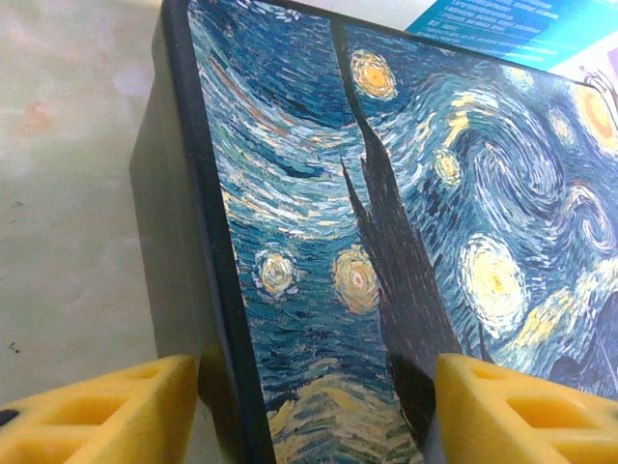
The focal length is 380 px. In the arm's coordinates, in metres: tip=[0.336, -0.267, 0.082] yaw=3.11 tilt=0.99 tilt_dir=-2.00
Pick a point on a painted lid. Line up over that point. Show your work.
Painted lid: at (406, 212)
Going straight down, the gripper lands at: (313, 350)
Gap right in the picture ≈ 0.020 m
Gap up in the picture ≈ 0.037 m
Picture right, in the arm's axes = (cos(yaw), sin(yaw)) = (cos(3.11), sin(3.11)) = (-1.000, 0.032)
Picture up, in the arm's axes = (-sin(yaw), cos(yaw)) = (-0.032, -1.000)
Move = gap right × picture right + gap up × picture up = 0.020 × (-1.000, 0.032) + 0.037 × (-0.032, -1.000) = (-0.021, -0.036) m
New position = tip + move = (0.336, -0.267) + (-0.021, -0.036) = (0.315, -0.303) m
Length of the move = √((-0.021)² + (-0.036)²) = 0.042 m
Lined up to begin with (within 0.02 m)? 0.042 ≥ 0.02, so no
